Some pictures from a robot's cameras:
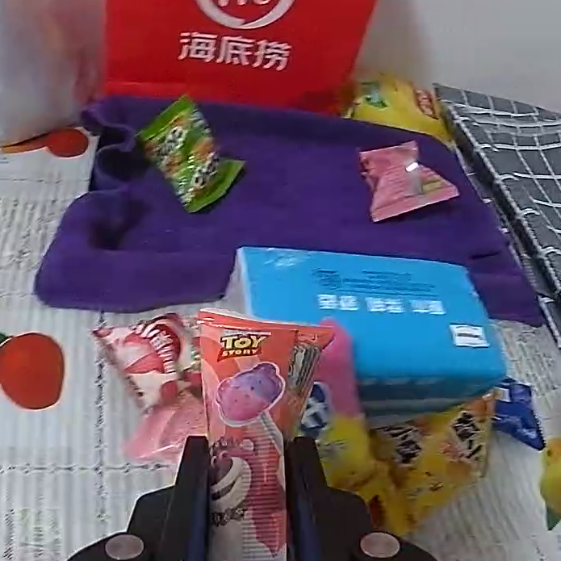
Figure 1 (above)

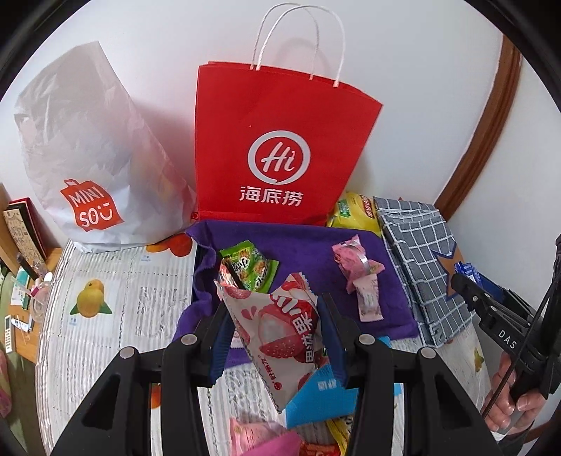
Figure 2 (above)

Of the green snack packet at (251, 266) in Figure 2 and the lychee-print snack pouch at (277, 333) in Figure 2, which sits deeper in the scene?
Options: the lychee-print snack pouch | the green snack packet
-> the green snack packet
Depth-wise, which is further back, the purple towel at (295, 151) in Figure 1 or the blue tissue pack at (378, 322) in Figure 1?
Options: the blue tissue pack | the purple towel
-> the purple towel
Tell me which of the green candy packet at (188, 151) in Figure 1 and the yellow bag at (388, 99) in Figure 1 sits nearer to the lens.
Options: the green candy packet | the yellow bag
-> the green candy packet
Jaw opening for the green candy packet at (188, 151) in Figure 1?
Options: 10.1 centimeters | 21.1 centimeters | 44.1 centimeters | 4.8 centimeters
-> 4.8 centimeters
